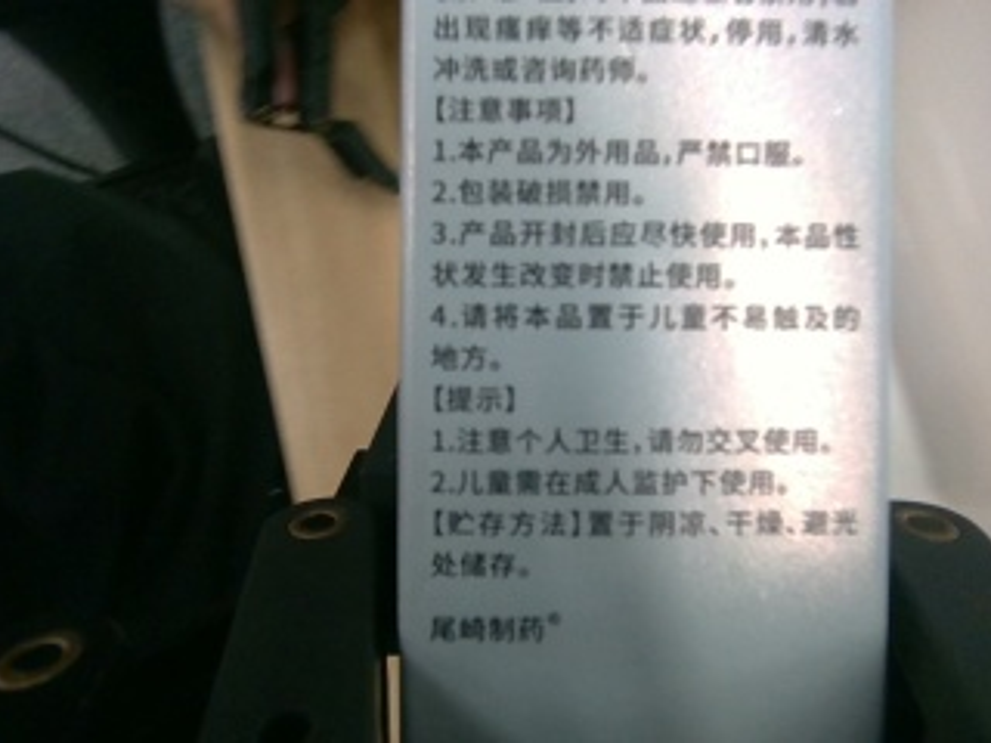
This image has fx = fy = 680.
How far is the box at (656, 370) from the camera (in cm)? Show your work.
Physical size ≈ 4.6 cm
Opposite edges: (404, 369), (884, 372)
Size in pixels = √((884 − 404)² + (372 − 369)²) = 480 px
Depth = focal length × physical size / size in pixels = 680 × 4.6 / 480 = 6.5 cm
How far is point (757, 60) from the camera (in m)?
0.064
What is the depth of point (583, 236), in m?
0.064
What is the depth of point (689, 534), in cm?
6.5
